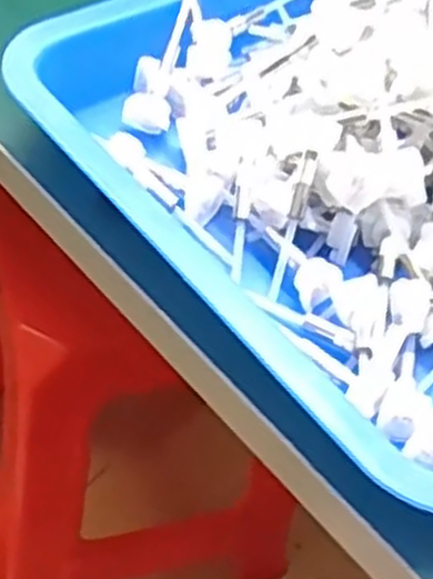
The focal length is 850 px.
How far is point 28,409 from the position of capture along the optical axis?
664mm

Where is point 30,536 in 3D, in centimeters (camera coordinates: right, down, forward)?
(-18.2, 24.0, 80.0)

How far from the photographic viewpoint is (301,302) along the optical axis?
31.5 cm

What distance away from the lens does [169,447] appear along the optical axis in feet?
3.645

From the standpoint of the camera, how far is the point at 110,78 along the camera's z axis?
37.4 centimetres

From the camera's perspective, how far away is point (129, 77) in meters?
0.380

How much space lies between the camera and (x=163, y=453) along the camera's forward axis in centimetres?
111.1

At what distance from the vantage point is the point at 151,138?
373mm

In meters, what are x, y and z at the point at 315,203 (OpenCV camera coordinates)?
(0.037, -0.030, 0.337)

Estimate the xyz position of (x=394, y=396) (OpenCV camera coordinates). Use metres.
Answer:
(0.060, 0.037, 0.292)

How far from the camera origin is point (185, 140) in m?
0.359

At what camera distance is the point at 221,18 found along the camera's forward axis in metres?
0.404
